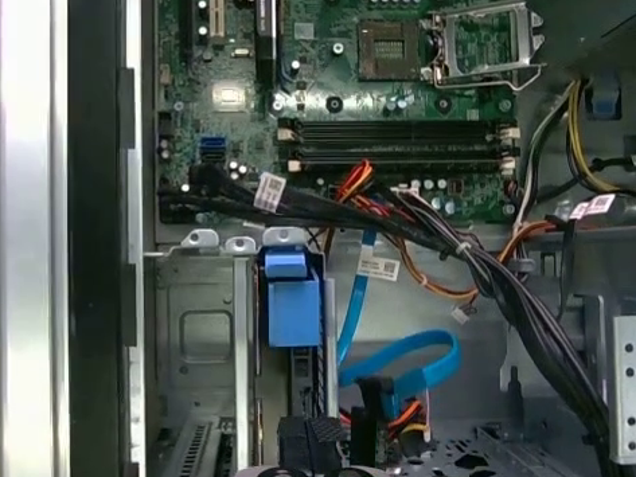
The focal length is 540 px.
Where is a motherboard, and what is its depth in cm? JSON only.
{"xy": [304, 42], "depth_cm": 36.5}
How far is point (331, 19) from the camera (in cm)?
36.6
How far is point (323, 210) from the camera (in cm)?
28.8
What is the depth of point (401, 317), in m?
0.376
